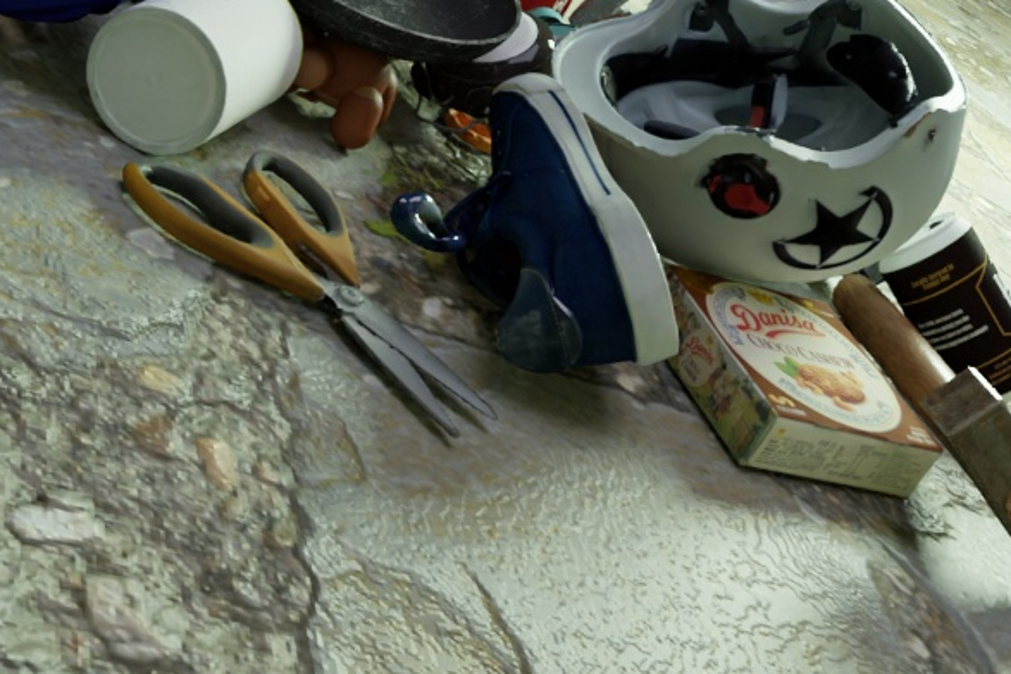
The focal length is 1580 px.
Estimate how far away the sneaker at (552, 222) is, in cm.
90.9
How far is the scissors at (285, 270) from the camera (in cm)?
78.4
